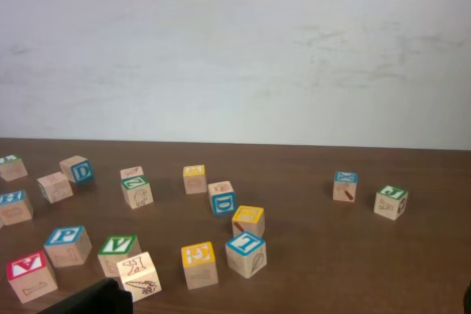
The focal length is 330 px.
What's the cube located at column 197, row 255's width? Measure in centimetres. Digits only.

2.9

